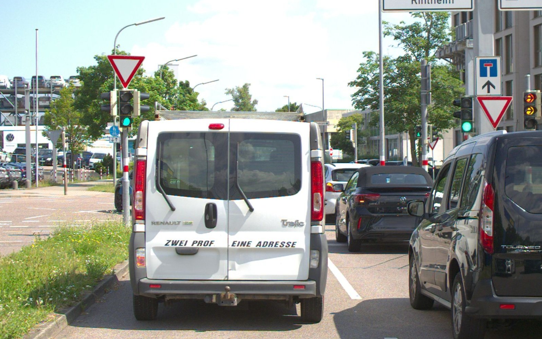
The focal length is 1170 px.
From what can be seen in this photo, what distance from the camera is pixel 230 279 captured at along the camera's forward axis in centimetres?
1054

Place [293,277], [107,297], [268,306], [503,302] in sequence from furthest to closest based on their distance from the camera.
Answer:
[107,297]
[268,306]
[293,277]
[503,302]

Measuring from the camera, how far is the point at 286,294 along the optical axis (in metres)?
10.4

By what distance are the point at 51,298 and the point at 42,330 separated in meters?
1.59

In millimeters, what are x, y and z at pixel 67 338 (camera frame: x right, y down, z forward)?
(-1789, 1475, 10305)

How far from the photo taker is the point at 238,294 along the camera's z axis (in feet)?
34.1

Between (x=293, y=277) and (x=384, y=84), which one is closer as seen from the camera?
(x=293, y=277)

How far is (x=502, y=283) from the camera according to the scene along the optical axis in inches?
367

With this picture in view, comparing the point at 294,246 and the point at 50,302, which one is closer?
the point at 294,246

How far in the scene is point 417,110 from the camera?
222 ft

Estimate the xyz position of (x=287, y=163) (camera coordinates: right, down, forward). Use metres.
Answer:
(0.18, -0.06, 12.79)

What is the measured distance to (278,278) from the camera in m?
10.5

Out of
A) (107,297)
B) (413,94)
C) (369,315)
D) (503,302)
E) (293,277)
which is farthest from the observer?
(413,94)

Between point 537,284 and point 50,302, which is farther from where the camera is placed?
point 50,302

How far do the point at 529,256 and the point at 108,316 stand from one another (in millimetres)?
4588

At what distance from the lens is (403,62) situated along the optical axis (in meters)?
69.1

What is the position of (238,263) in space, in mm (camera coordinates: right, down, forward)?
(-293, 836, 10541)

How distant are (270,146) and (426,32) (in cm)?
6089

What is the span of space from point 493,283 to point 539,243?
0.58 meters

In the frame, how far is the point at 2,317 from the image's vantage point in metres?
10.4

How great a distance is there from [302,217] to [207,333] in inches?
55.8

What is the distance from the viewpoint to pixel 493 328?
953 cm

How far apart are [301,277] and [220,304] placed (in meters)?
0.77
